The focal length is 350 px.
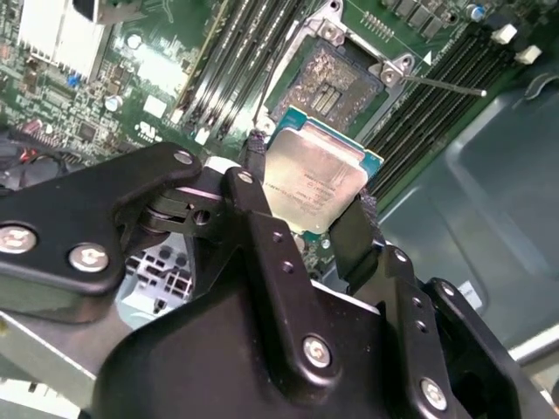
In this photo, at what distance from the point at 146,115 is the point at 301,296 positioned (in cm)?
21.3

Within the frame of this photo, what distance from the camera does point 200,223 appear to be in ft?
0.345

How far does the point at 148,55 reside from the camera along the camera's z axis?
22.0 cm

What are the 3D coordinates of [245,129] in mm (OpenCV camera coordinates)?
(-23, -55, 244)

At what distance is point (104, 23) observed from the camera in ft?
0.515

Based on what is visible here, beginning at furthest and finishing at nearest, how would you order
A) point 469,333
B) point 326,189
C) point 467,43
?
point 467,43 > point 326,189 > point 469,333

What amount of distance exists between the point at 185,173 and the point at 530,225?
161 millimetres

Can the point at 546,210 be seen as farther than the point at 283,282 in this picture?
Yes

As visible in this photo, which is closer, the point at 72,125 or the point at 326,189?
the point at 326,189

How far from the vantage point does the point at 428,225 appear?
0.224 meters

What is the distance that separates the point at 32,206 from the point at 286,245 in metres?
0.053

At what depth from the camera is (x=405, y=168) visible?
0.825ft

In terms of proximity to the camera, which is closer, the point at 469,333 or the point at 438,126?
the point at 469,333

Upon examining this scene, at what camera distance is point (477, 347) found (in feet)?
0.303

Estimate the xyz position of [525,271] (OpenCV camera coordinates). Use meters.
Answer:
(0.111, 0.029, 0.154)

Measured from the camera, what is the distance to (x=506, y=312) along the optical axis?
0.495 feet

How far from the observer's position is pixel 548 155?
0.173 meters

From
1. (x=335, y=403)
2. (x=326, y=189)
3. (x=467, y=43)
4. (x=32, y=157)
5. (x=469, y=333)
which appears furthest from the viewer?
(x=32, y=157)

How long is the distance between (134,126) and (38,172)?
91 mm

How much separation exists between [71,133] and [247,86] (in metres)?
0.138

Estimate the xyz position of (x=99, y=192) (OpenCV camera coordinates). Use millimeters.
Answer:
(-39, -3, 75)

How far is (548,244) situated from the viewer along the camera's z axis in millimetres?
151

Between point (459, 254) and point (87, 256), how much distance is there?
0.614 ft
